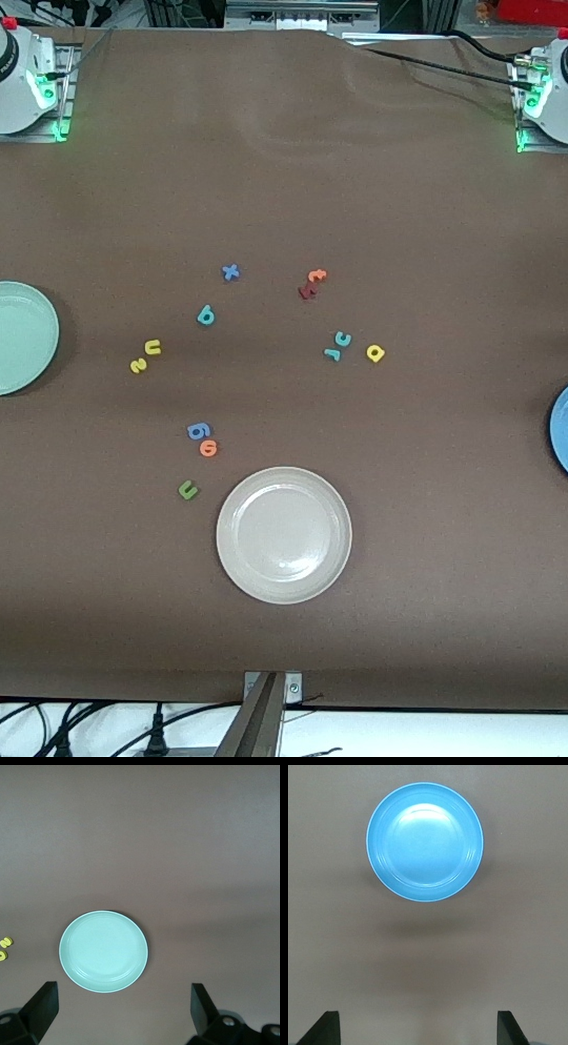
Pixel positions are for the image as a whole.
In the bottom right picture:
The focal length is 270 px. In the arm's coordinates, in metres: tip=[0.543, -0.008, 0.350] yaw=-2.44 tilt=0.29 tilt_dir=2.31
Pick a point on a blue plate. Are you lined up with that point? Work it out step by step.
Blue plate: pixel (425, 841)
Going straight down, the gripper lands at: (427, 878)
Gap right in the picture ≈ -0.001 m
Gap up in the picture ≈ 0.065 m
Picture right, in the arm's axes = (cos(yaw), sin(yaw)) = (cos(-2.44), sin(-2.44)) = (-0.764, -0.645)
Picture up, in the arm's axes = (-sin(yaw), cos(yaw)) = (0.645, -0.764)
Move = gap right × picture right + gap up × picture up = -0.001 × (-0.764, -0.645) + 0.065 × (0.645, -0.764) = (0.043, -0.049) m
Goal = tip + move = (0.543, -0.008) + (0.043, -0.049) = (0.586, -0.057) m
Distance to move = √(0.043² + (-0.049)²) = 0.065 m
Lined up (within 0.02 m)? 0.065 ≥ 0.02, so no
